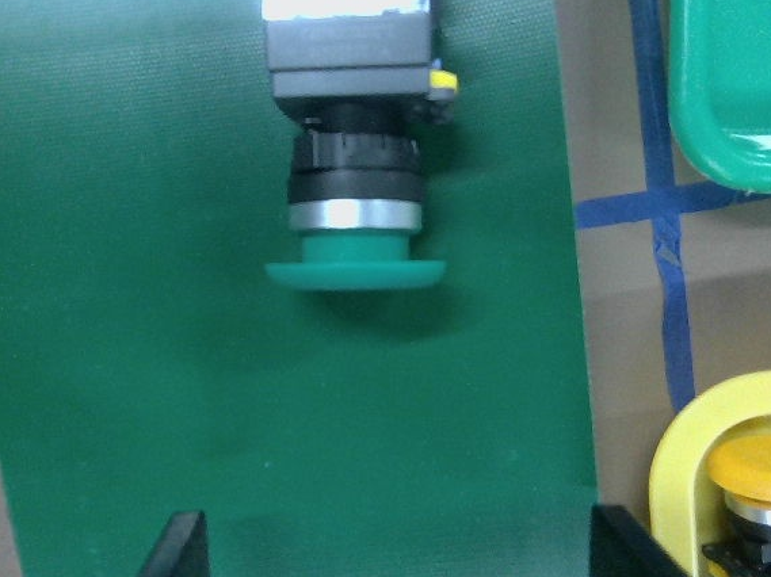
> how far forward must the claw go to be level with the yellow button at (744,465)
1.9 in.
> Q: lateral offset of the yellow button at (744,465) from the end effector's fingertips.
Right 4.7 in.
